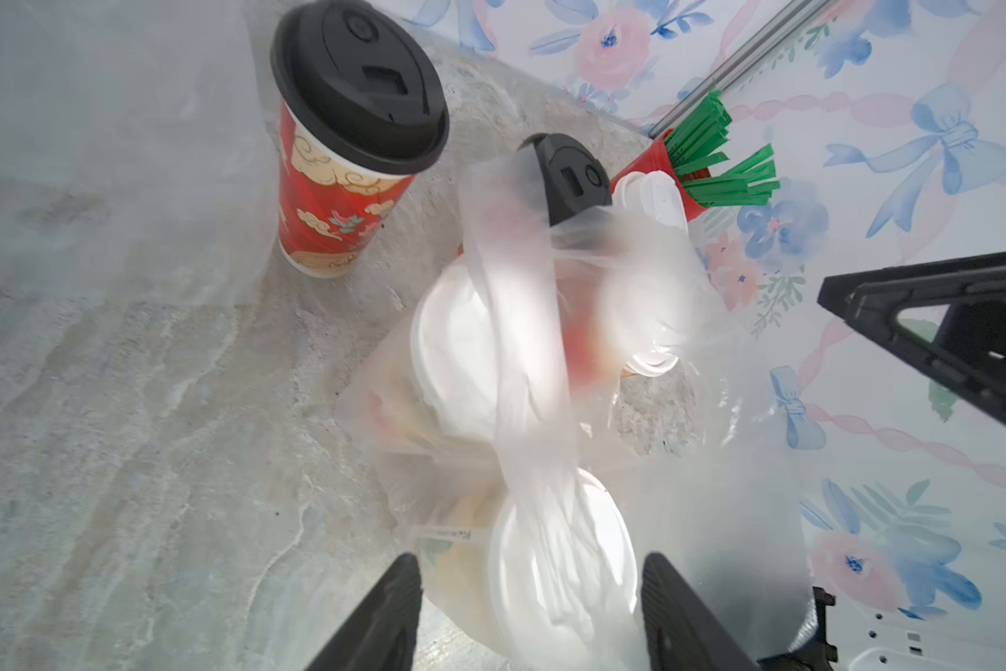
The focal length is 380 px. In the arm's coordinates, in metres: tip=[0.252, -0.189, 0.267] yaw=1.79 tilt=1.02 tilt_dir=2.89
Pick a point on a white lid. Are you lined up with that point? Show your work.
White lid: at (452, 344)
Where the gripper would land if lowered vertically: (334, 534)
Gap right in the image ≈ 0.004 m
Gap up in the image ≈ 0.082 m
Image right, in the arm's axes = (cos(yaw), sin(yaw)) = (cos(1.79), sin(1.79)) = (-0.217, 0.976)
Image up, in the arm's axes = (-sin(yaw), cos(yaw)) = (-0.976, -0.217)
Move = gap right * image right + gap up * image up = 0.004 * (-0.217, 0.976) + 0.082 * (-0.976, -0.217) = (-0.081, -0.014) m
New position = tip + move = (0.252, -0.189) + (-0.081, -0.014) = (0.171, -0.203) m
Distance to move = sqrt((-0.081)^2 + (-0.014)^2) = 0.082 m
Lined up (within 0.02 m)? 0.082 >= 0.02, so no
